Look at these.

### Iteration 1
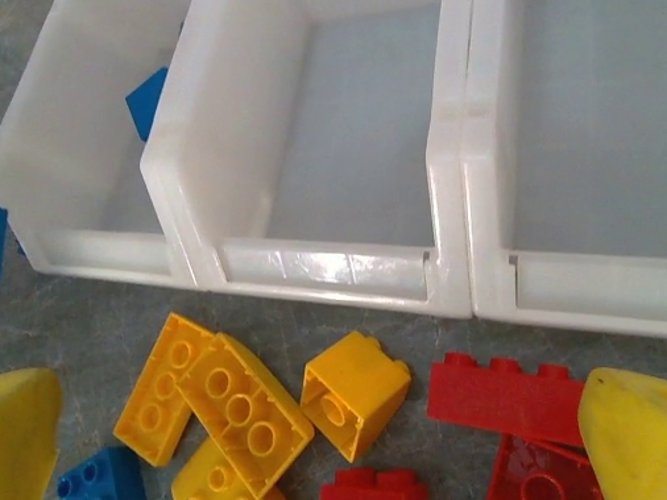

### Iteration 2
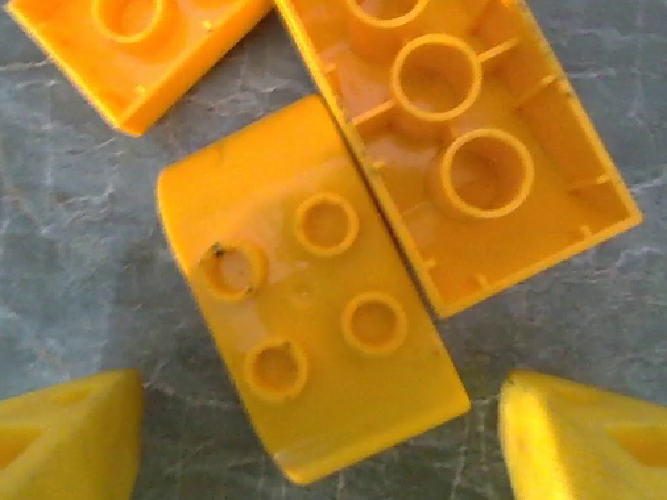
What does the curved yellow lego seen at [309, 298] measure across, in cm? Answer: about 3.2 cm
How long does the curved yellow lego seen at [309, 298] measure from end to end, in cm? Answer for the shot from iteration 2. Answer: about 5.8 cm
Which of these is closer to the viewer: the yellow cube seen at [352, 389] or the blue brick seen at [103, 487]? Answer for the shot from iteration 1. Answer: the yellow cube
